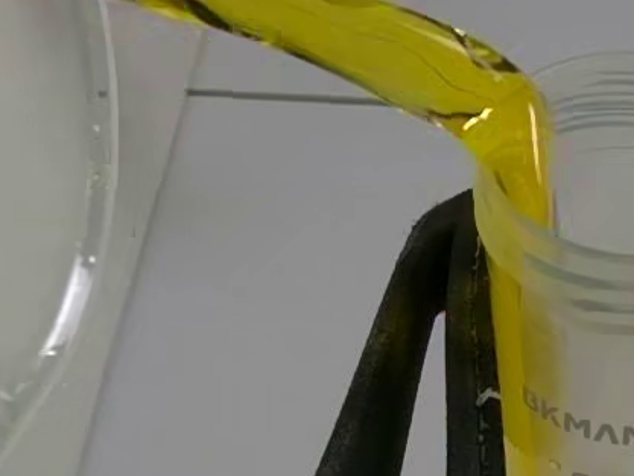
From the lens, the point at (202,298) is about 0.408 metres away.
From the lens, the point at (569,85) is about 0.101 metres away.
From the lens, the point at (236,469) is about 0.369 metres away.
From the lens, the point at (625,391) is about 0.086 metres away.
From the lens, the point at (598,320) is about 0.083 metres away.
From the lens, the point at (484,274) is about 0.097 metres away.
